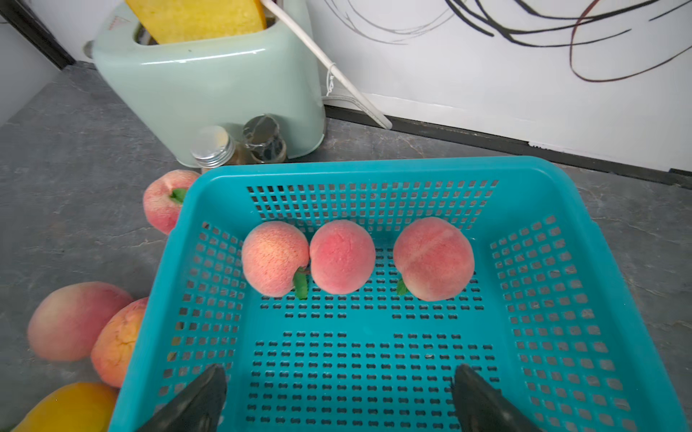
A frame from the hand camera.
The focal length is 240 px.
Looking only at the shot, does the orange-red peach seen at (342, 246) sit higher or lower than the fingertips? Higher
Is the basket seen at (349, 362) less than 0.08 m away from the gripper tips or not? No
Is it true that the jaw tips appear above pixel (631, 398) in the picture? Yes
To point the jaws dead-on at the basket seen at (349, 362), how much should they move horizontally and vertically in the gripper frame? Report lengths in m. Right by 0.010 m, down by 0.155 m
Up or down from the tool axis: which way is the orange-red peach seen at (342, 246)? Down
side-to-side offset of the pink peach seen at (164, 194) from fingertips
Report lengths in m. Left by 0.205 m
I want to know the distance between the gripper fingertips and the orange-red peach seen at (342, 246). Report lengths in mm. Around 139 mm
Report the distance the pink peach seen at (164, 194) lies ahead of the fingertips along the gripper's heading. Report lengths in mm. Around 197 mm
